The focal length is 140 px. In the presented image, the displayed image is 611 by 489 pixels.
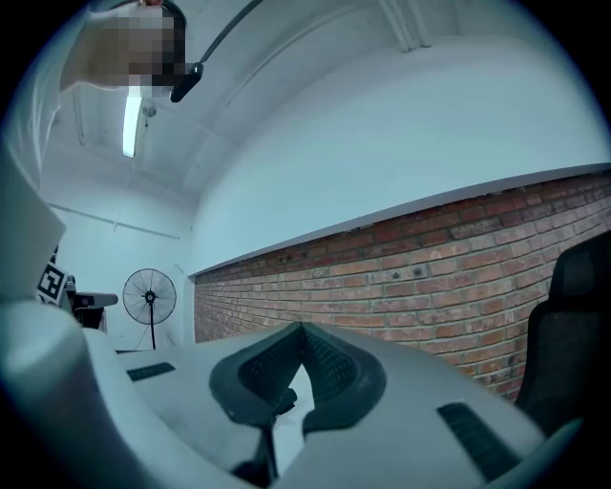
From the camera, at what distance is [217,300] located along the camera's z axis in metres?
1.378

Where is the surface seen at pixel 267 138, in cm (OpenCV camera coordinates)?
(-35.0, -99.3, 112.1)

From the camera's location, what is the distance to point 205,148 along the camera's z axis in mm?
1578

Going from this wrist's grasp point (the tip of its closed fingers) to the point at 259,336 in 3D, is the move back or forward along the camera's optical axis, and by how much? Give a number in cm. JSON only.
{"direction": "back", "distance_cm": 2.2}

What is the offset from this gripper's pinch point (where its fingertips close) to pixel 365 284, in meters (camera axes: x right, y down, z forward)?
(0.256, 0.107, 0.465)

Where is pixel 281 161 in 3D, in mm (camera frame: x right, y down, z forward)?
(-167, -566, 882)

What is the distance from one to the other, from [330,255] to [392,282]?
306mm

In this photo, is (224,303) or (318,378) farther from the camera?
(224,303)

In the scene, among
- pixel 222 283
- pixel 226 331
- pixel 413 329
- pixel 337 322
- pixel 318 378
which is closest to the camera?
pixel 318 378

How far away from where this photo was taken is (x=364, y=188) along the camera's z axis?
510mm

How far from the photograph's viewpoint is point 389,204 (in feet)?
1.458

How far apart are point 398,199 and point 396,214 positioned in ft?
0.250

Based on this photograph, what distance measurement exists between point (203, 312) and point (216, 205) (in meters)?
1.418

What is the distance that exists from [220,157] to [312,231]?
214.7cm

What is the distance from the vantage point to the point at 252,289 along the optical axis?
102.1cm

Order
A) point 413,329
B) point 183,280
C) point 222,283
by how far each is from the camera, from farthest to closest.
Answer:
point 183,280
point 222,283
point 413,329

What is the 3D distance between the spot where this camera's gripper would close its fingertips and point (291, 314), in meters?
0.738

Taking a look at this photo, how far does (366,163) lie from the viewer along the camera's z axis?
0.519 metres

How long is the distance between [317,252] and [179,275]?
2.522 metres

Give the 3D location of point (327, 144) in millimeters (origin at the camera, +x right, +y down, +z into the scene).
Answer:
(115, -533, 663)

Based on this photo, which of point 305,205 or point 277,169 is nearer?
point 305,205

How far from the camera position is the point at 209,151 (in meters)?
1.638

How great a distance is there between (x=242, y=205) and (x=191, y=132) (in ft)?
5.142

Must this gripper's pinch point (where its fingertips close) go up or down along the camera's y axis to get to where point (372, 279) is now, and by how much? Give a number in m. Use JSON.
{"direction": "down", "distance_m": 0.084}

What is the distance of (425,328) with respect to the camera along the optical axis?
0.393 m

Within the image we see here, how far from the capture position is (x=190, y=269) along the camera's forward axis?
1.871 m

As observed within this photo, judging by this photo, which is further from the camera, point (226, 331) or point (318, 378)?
point (226, 331)
